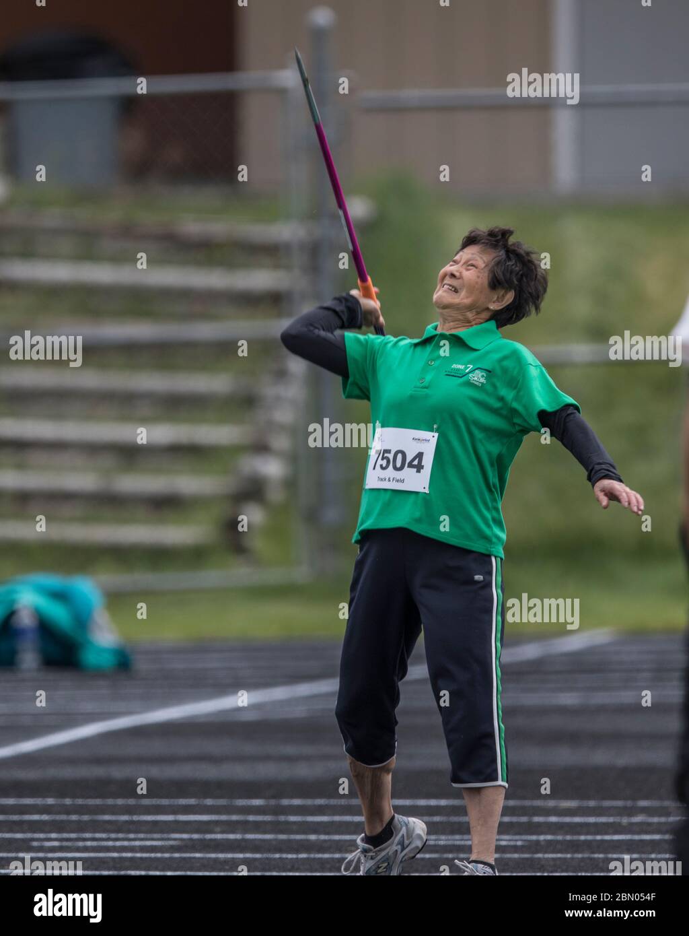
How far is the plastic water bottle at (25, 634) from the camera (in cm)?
1082.8
